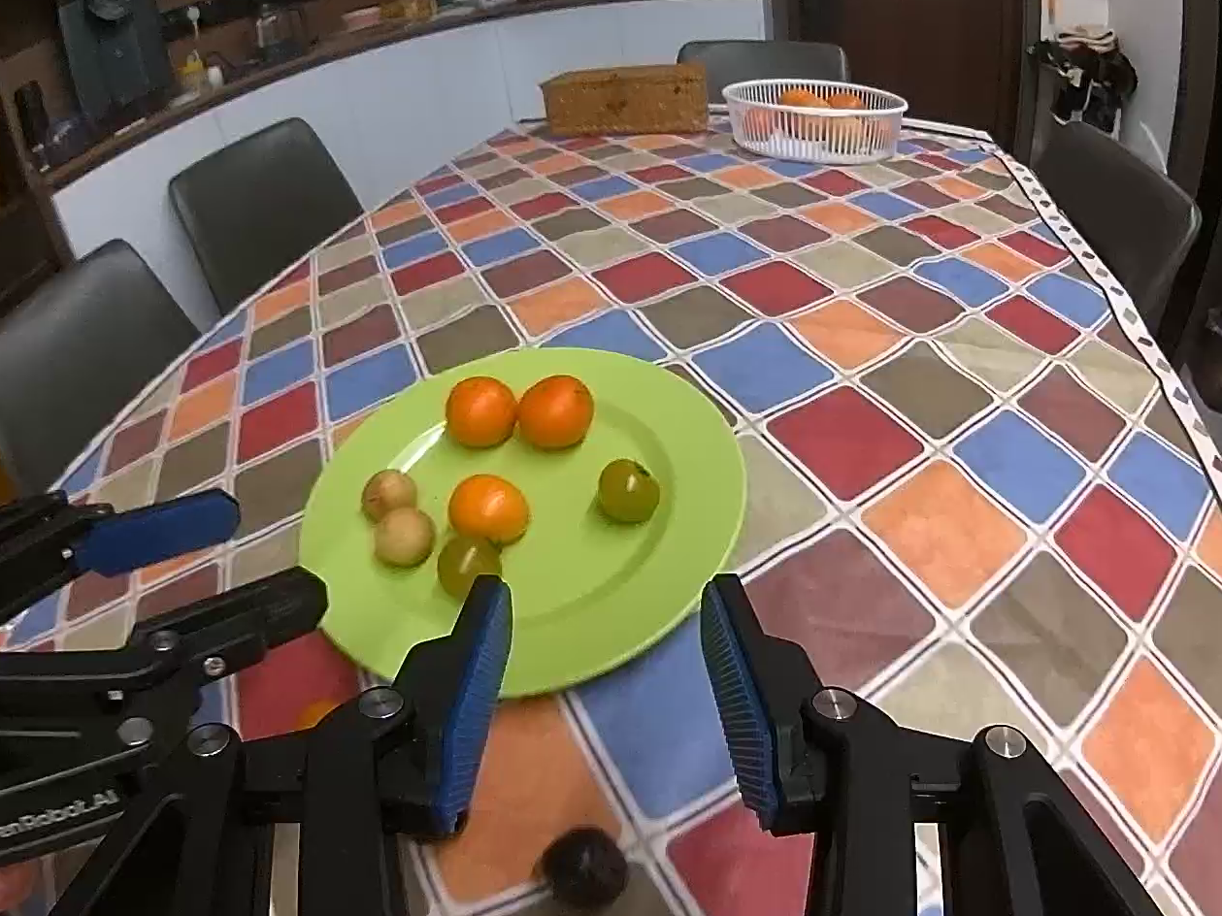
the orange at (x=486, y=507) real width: 37mm
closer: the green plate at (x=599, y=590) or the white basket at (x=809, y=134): The green plate
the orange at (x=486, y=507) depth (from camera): 262mm
